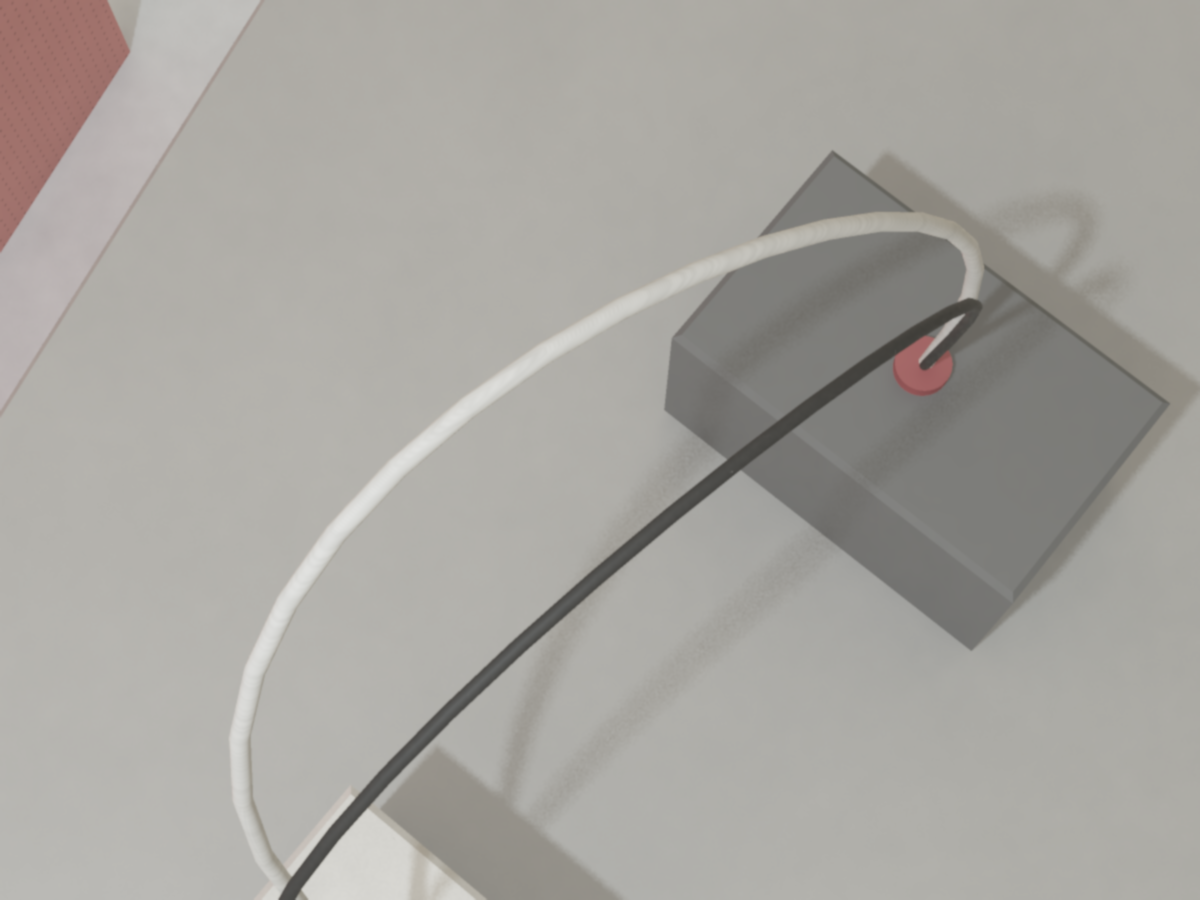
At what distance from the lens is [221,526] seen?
734 mm

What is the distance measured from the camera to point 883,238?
0.677 m

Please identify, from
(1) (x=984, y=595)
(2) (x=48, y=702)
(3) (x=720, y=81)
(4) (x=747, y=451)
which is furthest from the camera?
(3) (x=720, y=81)

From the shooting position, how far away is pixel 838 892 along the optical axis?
70.5cm

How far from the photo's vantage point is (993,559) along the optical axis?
652mm

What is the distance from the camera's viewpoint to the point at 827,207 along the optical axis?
0.679m

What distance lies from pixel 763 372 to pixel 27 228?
3.363ft

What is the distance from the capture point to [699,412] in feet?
2.347

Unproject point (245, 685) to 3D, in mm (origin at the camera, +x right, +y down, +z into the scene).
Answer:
(-70, 46, 461)

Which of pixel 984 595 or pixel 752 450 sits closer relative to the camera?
pixel 752 450

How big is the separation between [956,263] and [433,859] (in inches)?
8.83

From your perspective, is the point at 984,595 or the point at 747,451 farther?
the point at 984,595

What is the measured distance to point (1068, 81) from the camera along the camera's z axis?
774 millimetres

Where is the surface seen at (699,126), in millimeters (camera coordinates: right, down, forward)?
(33, -106, 770)

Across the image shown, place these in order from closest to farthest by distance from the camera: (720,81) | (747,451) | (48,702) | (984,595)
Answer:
(747,451) → (984,595) → (48,702) → (720,81)

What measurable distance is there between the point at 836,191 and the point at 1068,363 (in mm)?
83

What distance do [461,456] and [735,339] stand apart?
11.4cm

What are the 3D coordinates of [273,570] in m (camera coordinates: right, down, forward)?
(-0.102, 0.037, 0.730)

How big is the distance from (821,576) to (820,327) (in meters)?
0.096

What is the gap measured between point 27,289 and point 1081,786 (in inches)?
40.68

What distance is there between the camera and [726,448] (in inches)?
28.65

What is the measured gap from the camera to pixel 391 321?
75.2 centimetres

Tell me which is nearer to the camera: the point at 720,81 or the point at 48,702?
the point at 48,702
